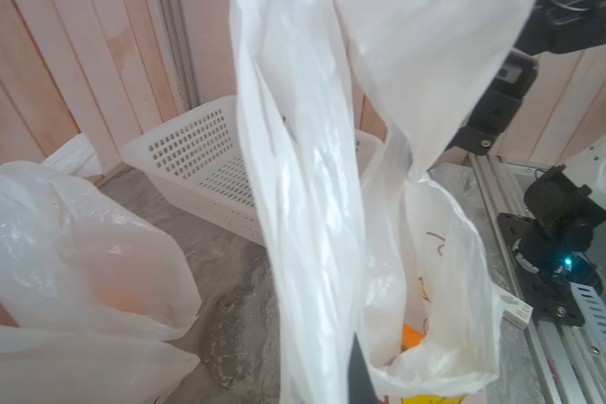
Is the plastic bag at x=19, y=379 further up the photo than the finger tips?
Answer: No.
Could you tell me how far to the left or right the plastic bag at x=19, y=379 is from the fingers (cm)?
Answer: 19.2 cm left.
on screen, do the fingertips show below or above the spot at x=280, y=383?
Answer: Above.
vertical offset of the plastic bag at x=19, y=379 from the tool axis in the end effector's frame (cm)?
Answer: 8.9 cm down.
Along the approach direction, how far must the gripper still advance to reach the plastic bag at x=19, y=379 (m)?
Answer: 0.041 m.
